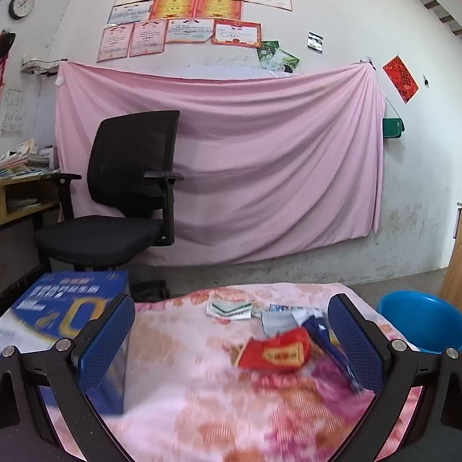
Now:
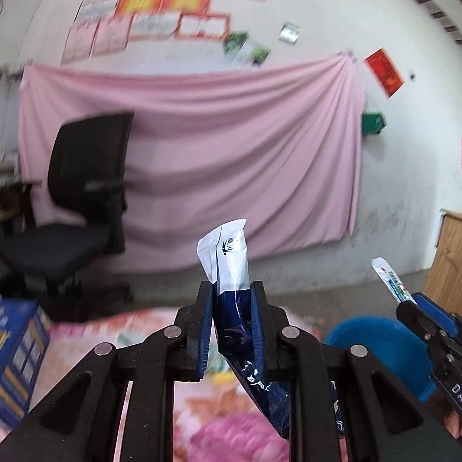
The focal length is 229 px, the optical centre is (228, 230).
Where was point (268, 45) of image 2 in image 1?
[296, 54]
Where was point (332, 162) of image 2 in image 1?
[358, 163]
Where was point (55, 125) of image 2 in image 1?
[94, 122]
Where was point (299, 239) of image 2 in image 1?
[329, 236]
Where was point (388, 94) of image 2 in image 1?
[405, 99]
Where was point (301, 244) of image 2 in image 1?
[331, 241]
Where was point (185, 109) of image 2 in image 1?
[226, 111]
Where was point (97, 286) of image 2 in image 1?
[132, 281]
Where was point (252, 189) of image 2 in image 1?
[288, 188]
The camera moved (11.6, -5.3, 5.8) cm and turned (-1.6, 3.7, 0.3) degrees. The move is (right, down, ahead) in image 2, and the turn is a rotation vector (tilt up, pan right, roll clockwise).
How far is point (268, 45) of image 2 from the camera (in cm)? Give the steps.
Same point in image 1: (296, 54)
Lens distortion: too large to triangulate
Depth: about 90.0 cm
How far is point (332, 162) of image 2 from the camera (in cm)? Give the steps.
Same point in image 1: (358, 163)
Lens distortion: too large to triangulate
Depth: about 106.9 cm
